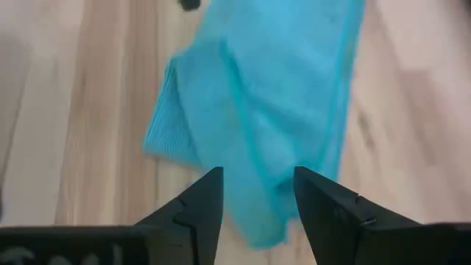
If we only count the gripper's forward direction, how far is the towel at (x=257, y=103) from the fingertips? 10.6 cm
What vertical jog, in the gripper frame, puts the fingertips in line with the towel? 0.7 cm up
